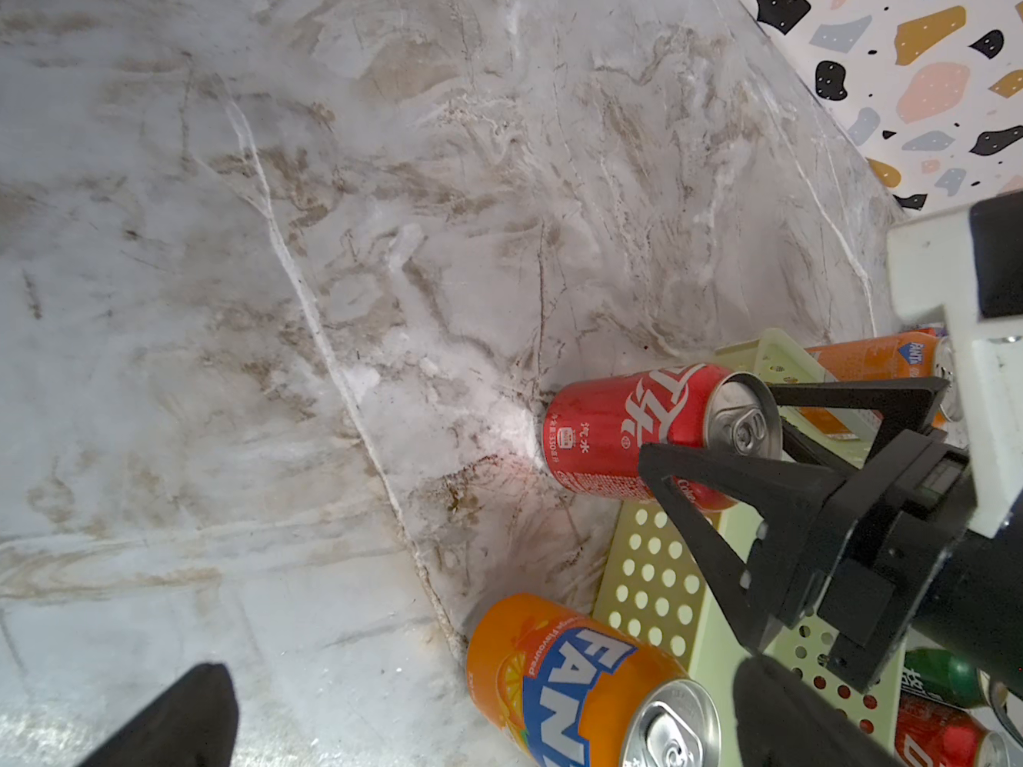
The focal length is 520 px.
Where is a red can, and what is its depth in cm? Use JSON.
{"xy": [688, 406], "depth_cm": 22.7}
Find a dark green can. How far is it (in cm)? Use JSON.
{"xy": [940, 675], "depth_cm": 35.0}
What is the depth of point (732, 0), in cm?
44.4
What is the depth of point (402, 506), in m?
0.269
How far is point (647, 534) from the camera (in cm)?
30.9
